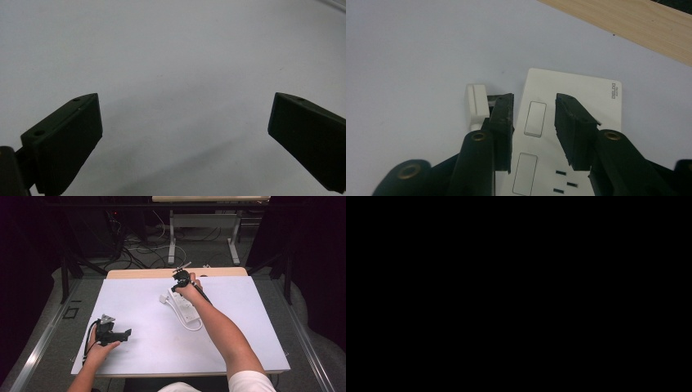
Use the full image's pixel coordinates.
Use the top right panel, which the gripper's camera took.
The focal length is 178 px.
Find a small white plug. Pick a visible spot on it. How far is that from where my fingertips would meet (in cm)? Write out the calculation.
Where the fingertips would meet: at (532, 108), depth: about 11.2 cm
Small white plug: at (476, 103), depth: about 14.9 cm
Forward = object depth - fingertip depth = 14.9 - 11.2 = 3.7 cm
Right of the fingertips: about -4.4 cm
Down from the fingertips: about -0.2 cm
Distance = sqrt(forward^2 + right^2 + down^2) = sqrt(3.7^2 + (-4.4)^2 + (-0.2)^2) = 5.8 cm
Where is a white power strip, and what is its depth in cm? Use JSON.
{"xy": [574, 90], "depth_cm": 15.5}
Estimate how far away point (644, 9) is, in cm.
23.5
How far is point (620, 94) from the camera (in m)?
0.15
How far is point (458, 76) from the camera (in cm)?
19.9
